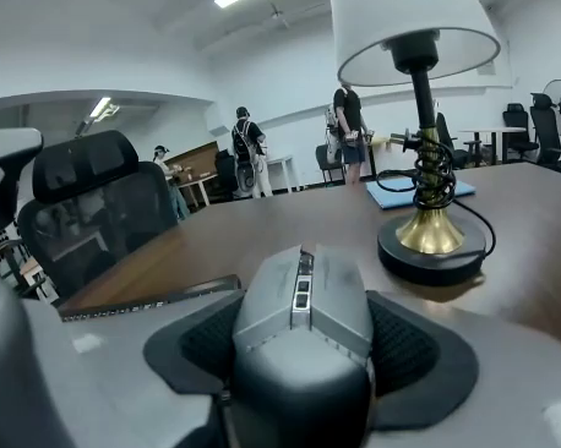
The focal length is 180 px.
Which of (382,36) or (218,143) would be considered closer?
(382,36)

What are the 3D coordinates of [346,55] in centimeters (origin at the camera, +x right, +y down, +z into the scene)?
(4.9, -13.5, 10.6)

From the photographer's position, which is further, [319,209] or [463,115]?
[463,115]

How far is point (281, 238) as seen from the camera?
0.348 metres

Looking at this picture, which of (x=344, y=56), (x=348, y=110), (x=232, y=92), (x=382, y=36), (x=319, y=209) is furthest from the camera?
(x=232, y=92)

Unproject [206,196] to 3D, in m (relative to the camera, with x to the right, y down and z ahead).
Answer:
(-1.559, -0.550, 3.762)

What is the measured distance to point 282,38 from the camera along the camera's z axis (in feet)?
7.836

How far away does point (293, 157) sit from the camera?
3.573 meters

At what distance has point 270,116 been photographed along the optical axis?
3.250m

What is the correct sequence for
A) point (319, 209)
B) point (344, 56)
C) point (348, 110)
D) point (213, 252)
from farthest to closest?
1. point (348, 110)
2. point (319, 209)
3. point (213, 252)
4. point (344, 56)

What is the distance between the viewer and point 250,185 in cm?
283.7

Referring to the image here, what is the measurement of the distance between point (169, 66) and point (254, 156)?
6.782ft

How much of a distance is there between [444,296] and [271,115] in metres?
3.805

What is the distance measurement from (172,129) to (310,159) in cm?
355.3

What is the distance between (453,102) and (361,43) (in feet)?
13.338

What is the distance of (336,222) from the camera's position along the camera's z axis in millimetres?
342

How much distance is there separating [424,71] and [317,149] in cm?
301.4

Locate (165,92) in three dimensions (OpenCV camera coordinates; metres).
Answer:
(-1.784, -1.886, 2.162)

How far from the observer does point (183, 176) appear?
15.059 feet

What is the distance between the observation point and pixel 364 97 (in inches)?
99.90

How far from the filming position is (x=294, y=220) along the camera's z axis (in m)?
0.402

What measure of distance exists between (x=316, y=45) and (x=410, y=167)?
282.0cm

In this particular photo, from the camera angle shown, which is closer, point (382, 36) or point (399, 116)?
point (382, 36)
